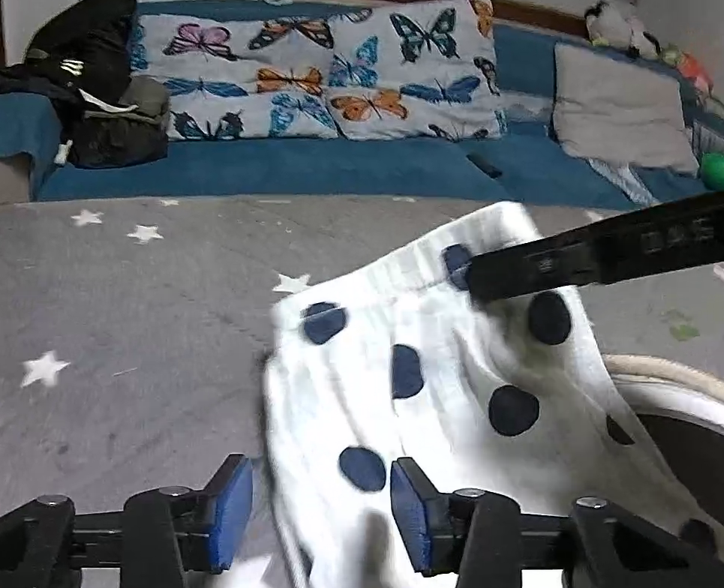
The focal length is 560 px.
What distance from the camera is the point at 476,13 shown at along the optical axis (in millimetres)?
1584

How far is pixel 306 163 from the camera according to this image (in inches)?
51.25

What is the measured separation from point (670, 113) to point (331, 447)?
6.874 feet

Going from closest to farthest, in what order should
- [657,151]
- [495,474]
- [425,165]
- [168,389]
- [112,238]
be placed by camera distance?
1. [495,474]
2. [168,389]
3. [112,238]
4. [425,165]
5. [657,151]

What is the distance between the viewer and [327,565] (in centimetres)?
16.1

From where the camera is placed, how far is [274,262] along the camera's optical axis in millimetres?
312

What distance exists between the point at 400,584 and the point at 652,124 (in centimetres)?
204.7

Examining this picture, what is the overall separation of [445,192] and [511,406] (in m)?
1.125

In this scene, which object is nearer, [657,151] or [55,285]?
[55,285]

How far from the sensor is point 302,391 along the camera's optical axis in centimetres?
21.4

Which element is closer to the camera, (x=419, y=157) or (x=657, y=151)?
(x=419, y=157)

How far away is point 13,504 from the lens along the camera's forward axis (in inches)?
6.36

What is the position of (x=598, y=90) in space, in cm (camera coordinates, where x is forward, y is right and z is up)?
(173.4, 83.1, 71.8)

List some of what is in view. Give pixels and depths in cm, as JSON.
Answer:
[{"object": "grey star-printed mat", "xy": [18, 295], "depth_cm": 26.1}]

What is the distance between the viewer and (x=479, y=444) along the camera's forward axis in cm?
19.4

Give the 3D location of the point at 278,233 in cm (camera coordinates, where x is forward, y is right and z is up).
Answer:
(33.9, -5.1, 3.7)

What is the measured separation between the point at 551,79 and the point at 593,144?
0.274m

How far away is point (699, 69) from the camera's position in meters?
1.876
